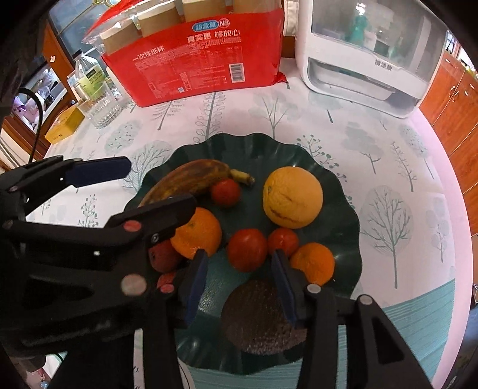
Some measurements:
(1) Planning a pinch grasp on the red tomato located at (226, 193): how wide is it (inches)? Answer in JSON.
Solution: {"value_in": 1.1}
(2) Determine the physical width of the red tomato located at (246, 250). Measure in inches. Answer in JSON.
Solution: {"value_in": 1.3}
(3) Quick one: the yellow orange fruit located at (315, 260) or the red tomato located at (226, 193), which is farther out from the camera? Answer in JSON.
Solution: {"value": "red tomato"}
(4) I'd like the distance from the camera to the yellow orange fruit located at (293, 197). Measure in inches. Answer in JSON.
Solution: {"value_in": 5.2}
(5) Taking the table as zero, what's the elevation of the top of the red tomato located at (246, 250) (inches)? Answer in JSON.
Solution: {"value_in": 1.3}
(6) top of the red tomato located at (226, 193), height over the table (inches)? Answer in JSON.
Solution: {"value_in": 1.1}
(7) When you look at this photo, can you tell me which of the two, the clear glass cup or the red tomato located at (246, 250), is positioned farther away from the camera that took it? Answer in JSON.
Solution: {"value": "clear glass cup"}
